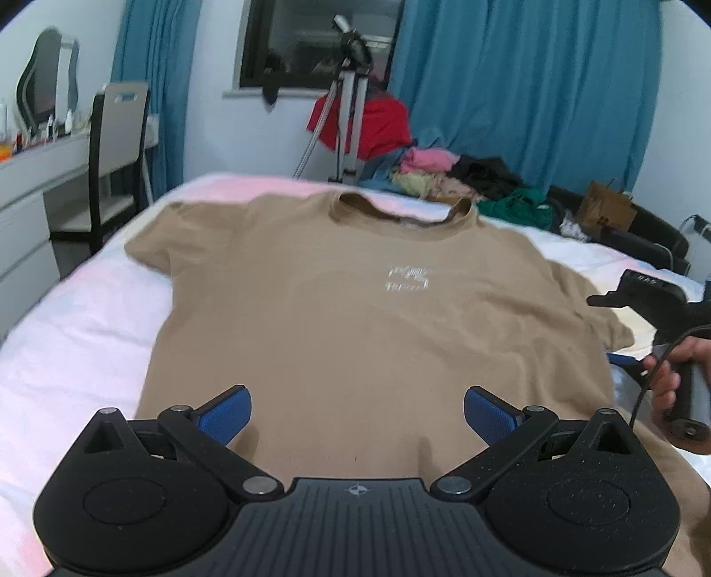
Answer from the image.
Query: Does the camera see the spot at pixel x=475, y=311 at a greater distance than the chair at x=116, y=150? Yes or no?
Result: no
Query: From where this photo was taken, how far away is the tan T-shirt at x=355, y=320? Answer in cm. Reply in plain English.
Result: The tan T-shirt at x=355, y=320 lies at roughly 29.5 cm from the camera.
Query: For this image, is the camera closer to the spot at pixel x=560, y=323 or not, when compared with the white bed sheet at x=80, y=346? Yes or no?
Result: no
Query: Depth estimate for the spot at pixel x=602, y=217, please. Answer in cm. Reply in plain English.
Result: In camera coordinates, the spot at pixel x=602, y=217 has a depth of 131.9 cm.
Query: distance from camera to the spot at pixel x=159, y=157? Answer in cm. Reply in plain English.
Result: The distance from the camera to the spot at pixel x=159, y=157 is 140.3 cm.
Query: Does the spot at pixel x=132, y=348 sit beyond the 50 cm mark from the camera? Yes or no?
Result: no
